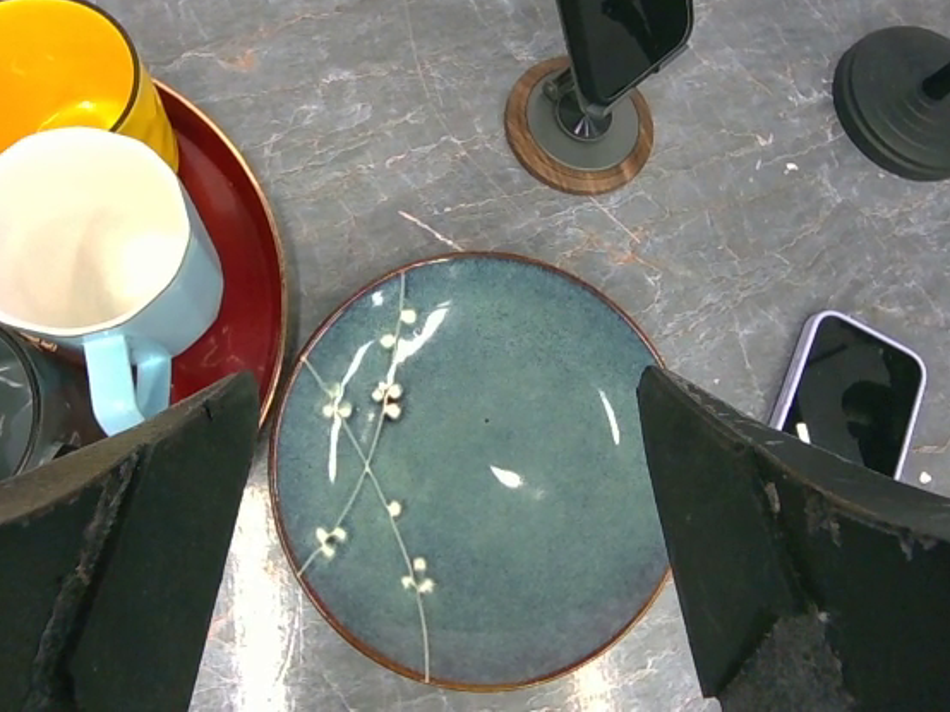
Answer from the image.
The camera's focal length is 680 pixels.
- An instruction says 'move ___ from the phone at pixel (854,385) to reach the pale blue mug at pixel (86,249)' in the camera's view. Which word would make it wrong, left or right?
= right
- If the yellow mug at pixel (31,60) is the target, which direction of camera turn would worsen the aim, left or right?
= right
- Which side edge of the image does the phone manage to be nearer to than the pale blue mug at pixel (86,249), left or right?
= right
- A time-of-flight sensor at the camera times light round trips. Which gives the longer round trip: the phone or the pale blue mug at pixel (86,249)?
= the phone
- If this photo were printed on thin paper, held up to a light and viewed from the back, on which side would the yellow mug at pixel (31,60) be: left or right?
= right
